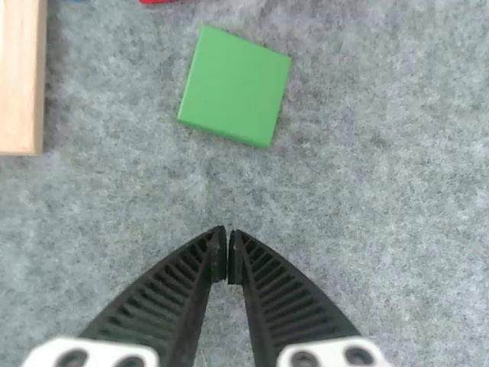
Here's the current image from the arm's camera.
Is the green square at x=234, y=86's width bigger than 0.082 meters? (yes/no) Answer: No
